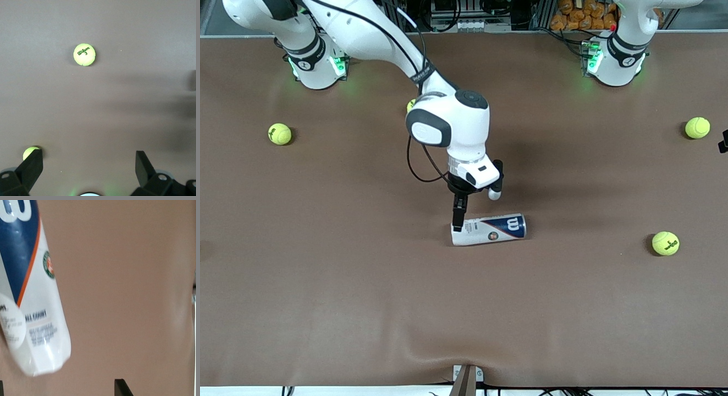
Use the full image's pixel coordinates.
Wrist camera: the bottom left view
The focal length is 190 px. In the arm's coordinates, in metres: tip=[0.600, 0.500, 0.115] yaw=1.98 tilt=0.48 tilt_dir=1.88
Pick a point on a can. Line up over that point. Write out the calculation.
Can: pixel (19, 289)
Spot straight below the gripper: (36, 357)
Offset right in the image ≈ -0.016 m
Offset up in the image ≈ 0.080 m
Image right, in the arm's axes = (cos(yaw), sin(yaw)) = (cos(1.98), sin(1.98)) = (-0.398, 0.917)
Image up, in the arm's axes = (-sin(yaw), cos(yaw)) = (-0.917, -0.398)
Move = offset right · image right + offset up · image up = -0.016 · (-0.398, 0.917) + 0.080 · (-0.917, -0.398) = (-0.067, -0.047) m
Goal = tip + move = (0.600, 0.500) + (-0.067, -0.047) = (0.533, 0.453) m
Distance to move = √((-0.067)² + (-0.047)²) = 0.082 m
Lined up already (within 0.02 m)? 0.082 ≥ 0.02, so no
